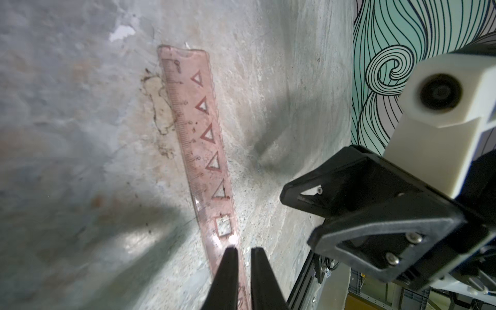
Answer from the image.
distance, fingertips to the pink ruler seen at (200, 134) ... 2.8 inches
